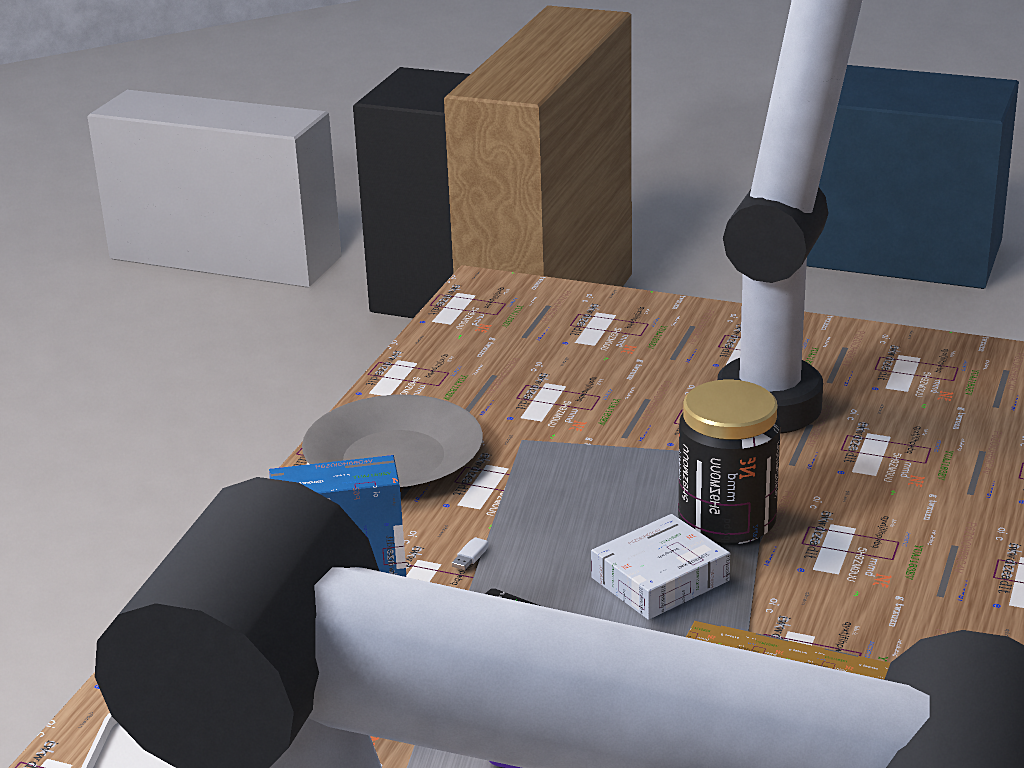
Measure the jar at 729,461 for me, longest side. Answer in meters.
0.13

How much is the width of the jar at 729,461 in meters?
0.08

Ignore everything else; how wide is the box at 660,566 in meters?
0.09

Need the farther of the plate at 400,431 and the box at 660,566 from the camera.
plate

